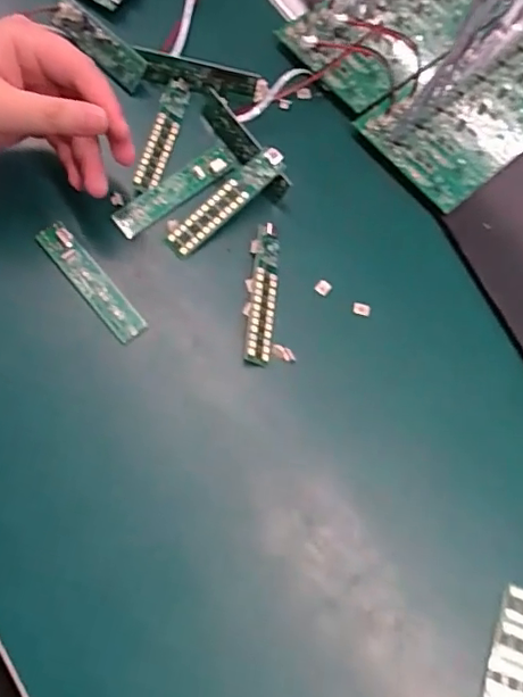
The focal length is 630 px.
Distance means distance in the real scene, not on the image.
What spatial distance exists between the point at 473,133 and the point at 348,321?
15.8 cm

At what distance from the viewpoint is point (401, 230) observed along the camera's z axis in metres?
0.40

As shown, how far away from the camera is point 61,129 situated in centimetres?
30.7

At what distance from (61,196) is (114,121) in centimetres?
8.0

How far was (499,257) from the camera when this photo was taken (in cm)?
40.0

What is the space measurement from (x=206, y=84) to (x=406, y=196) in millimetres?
151

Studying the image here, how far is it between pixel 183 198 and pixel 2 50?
0.13 meters

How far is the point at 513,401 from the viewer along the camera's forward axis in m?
0.37

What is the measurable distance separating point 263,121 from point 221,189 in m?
0.06

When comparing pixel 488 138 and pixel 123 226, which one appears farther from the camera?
pixel 488 138

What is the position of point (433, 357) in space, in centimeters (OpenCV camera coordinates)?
(9.9, 0.4, 37.4)

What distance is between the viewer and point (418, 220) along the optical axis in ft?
1.30

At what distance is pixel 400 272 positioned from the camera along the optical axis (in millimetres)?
384

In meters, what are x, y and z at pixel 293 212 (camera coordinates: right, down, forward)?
(0.021, -0.087, 0.399)

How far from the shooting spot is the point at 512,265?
398mm

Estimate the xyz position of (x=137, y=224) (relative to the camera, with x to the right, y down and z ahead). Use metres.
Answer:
(-0.075, -0.075, 0.375)

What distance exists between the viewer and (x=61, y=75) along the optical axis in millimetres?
308

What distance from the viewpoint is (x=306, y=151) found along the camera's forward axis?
15.99 inches

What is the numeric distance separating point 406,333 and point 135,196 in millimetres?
182
